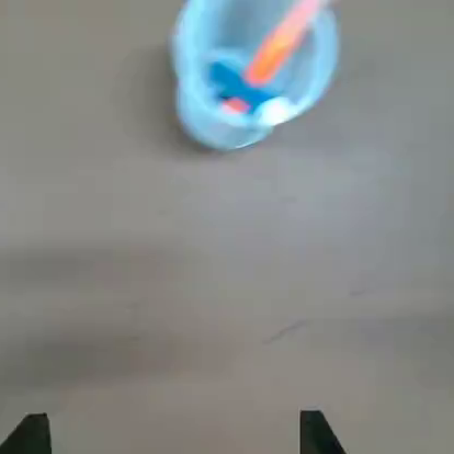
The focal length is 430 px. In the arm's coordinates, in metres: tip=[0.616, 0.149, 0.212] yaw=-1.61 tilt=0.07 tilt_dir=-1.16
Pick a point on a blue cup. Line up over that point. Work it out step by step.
Blue cup: at (216, 30)
Going straight down, the gripper lands at: (177, 309)
Gap right in the image ≈ 0.029 m
Gap up in the image ≈ 0.198 m
Image right, in the arm's axes = (cos(yaw), sin(yaw)) = (cos(-1.61), sin(-1.61)) = (-0.039, -0.999)
Image up, in the arm's axes = (-sin(yaw), cos(yaw)) = (0.999, -0.039)
Move = gap right × image right + gap up × image up = 0.029 × (-0.039, -0.999) + 0.198 × (0.999, -0.039) = (0.197, -0.037) m
Target = tip + move = (0.616, 0.149) + (0.197, -0.037) = (0.813, 0.112) m
Length of the move = √(0.197² + (-0.037)²) = 0.200 m
Lined up before the move (within 0.02 m)? 0.200 ≥ 0.02, so no
